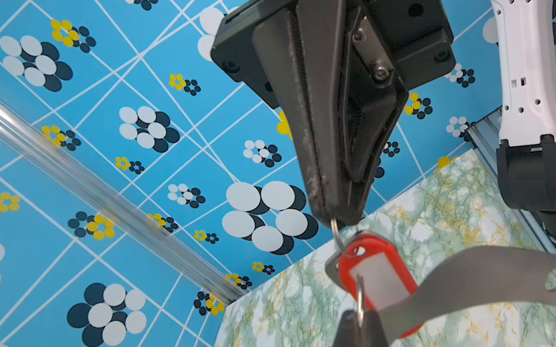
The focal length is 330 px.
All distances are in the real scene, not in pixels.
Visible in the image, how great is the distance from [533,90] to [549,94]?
0.052ft

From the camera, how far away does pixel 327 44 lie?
11.6 cm

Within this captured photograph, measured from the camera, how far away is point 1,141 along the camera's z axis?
79.1 cm

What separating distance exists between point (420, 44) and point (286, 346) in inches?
25.50

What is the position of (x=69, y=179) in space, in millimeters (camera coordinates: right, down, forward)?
(-411, 3, 814)

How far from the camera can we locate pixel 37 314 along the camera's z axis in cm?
70.4

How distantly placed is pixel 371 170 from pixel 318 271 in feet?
2.15

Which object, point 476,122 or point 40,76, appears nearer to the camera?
point 476,122

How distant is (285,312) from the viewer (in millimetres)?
747

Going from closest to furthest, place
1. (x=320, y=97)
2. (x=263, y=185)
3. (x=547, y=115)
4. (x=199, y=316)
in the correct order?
(x=320, y=97)
(x=547, y=115)
(x=263, y=185)
(x=199, y=316)

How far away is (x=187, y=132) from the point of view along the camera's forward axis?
0.75 m

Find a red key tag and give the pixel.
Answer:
(375, 282)

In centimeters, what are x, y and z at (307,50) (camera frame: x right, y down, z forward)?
(1.1, -4.3, 12.2)

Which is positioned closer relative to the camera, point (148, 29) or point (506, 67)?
point (506, 67)

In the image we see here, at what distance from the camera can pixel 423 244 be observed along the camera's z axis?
0.55 metres

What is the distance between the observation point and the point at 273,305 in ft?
2.61

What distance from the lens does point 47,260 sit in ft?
2.46

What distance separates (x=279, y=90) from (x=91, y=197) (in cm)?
80.4
